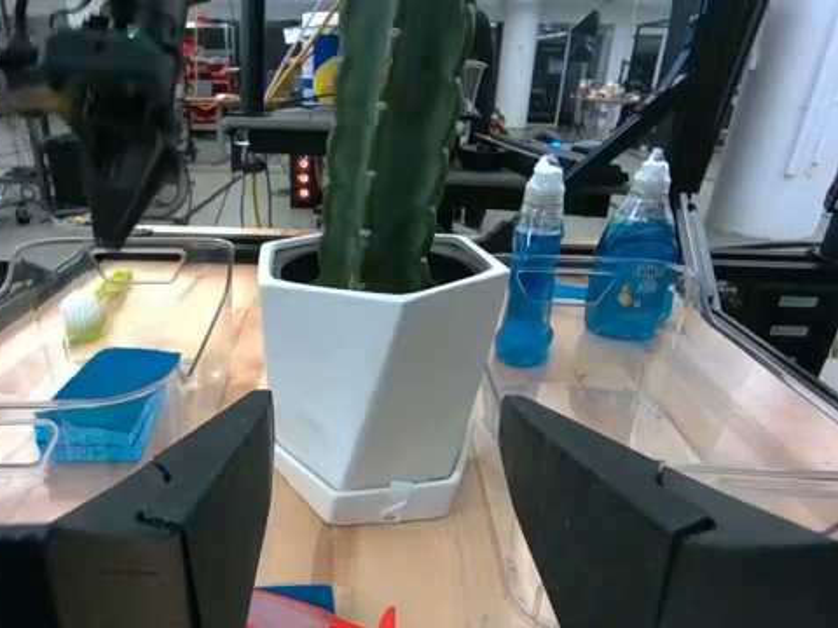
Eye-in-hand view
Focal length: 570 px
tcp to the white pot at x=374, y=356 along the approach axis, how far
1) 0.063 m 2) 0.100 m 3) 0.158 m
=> 3
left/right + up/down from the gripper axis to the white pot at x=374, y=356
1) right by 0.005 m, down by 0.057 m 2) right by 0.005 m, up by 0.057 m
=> 1
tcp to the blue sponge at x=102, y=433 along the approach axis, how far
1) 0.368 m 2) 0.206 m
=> 2
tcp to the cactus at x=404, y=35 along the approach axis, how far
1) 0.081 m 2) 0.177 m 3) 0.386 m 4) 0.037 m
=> 2
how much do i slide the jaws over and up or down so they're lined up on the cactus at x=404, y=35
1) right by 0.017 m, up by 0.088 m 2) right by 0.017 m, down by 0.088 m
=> 1
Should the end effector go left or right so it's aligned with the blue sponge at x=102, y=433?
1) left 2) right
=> 1
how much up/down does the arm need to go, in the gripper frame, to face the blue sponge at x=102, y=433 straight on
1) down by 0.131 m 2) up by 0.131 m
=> 1
